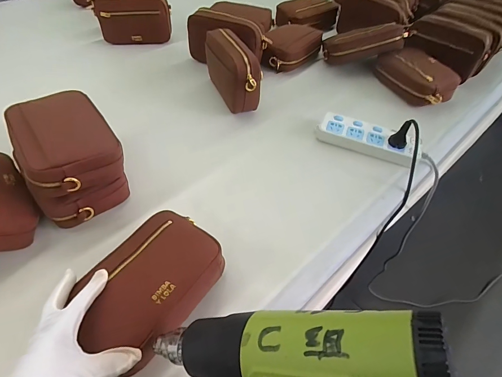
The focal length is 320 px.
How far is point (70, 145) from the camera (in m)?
0.462
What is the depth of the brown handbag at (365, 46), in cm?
80.2
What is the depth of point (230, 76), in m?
0.664
